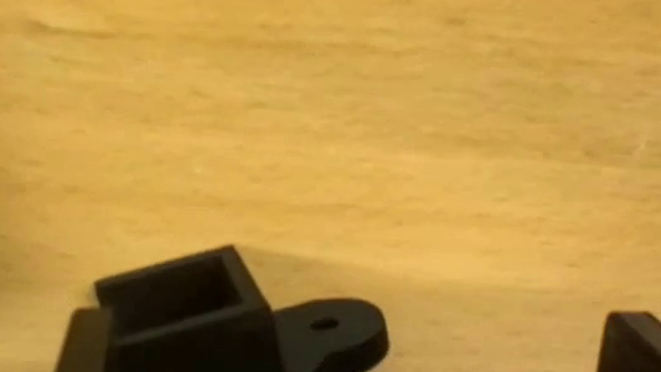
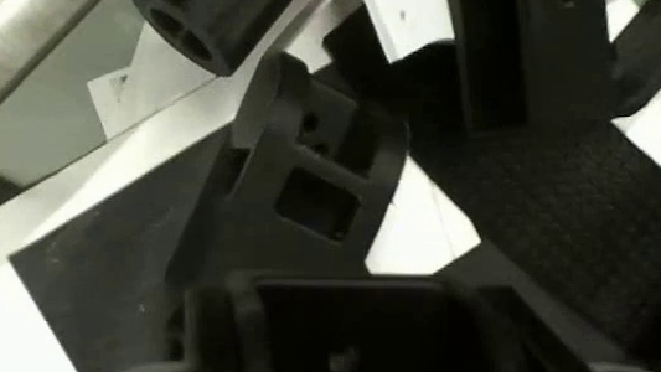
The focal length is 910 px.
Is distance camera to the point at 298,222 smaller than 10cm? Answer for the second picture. No
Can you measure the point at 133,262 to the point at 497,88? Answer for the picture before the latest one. Around 8.6cm
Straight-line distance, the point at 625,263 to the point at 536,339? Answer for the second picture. Around 22.0cm
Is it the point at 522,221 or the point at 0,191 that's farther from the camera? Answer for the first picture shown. The point at 522,221
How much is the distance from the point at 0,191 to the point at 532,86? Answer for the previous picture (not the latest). Around 11.4cm
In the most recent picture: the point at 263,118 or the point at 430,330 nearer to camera The point at 430,330
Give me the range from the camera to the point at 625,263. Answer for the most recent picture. Around 35.8cm
